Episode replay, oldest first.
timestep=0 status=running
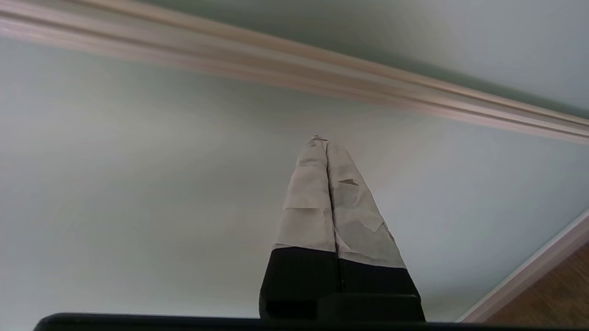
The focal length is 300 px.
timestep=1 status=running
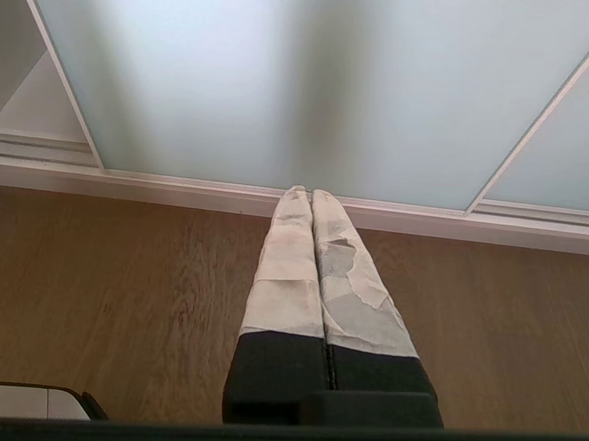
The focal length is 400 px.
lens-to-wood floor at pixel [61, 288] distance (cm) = 75
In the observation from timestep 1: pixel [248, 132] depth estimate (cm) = 72
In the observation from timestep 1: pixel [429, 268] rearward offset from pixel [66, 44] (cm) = 28
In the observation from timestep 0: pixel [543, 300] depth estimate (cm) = 53
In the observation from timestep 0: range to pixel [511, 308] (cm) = 56
